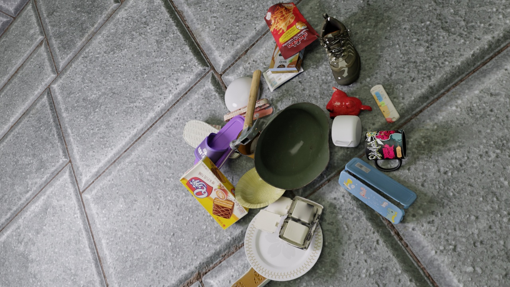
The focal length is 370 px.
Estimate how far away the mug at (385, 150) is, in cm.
103.2
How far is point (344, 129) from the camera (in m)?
1.046
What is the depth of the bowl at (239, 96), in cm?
135.0
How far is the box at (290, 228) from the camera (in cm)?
111.4
